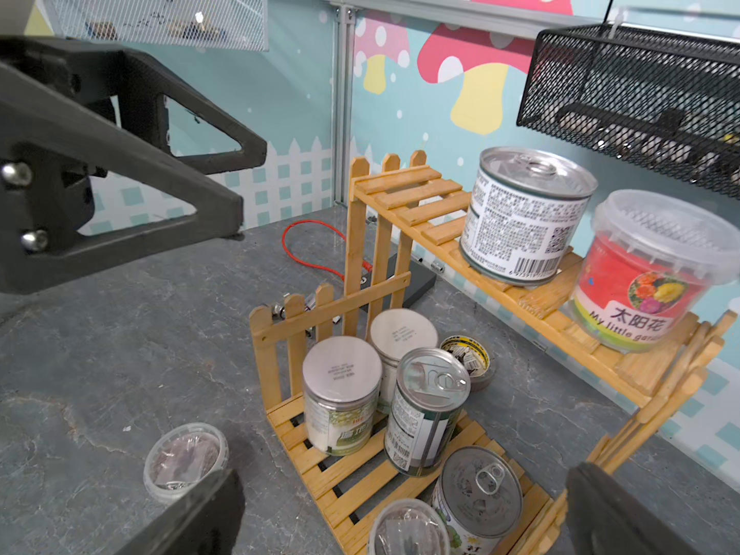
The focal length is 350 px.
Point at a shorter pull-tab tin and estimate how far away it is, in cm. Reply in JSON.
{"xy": [477, 502], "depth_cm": 30.6}
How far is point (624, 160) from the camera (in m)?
0.331
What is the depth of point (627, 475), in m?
0.462
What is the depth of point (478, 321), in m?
0.648
